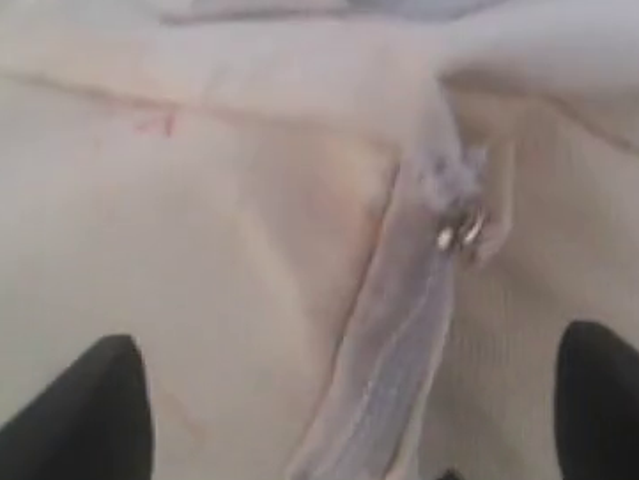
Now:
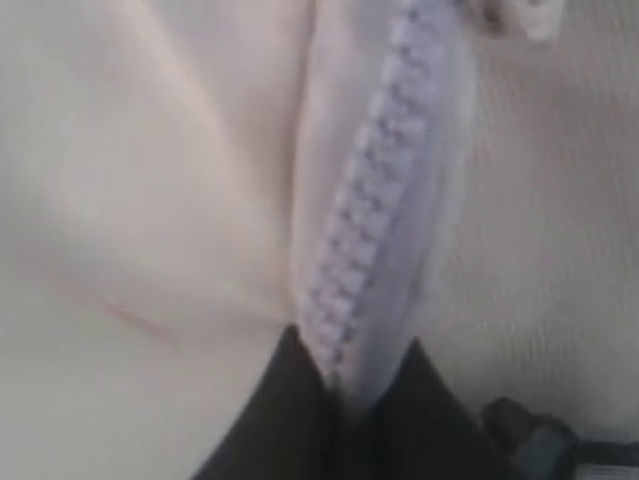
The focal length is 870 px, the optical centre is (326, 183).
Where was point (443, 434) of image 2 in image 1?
on the gripper
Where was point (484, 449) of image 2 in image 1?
on the gripper
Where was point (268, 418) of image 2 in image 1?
on the gripper
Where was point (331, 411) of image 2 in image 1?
on the gripper
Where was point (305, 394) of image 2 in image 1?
on the gripper
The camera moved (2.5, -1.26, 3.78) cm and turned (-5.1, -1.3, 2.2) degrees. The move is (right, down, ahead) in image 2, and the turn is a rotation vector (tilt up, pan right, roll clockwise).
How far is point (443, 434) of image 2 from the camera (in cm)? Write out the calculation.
Same point in image 1: it moves with the camera, so can't triangulate
Depth ≈ 8.8 cm
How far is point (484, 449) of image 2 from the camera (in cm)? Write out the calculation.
Same point in image 1: it moves with the camera, so can't triangulate
Depth ≈ 8.4 cm
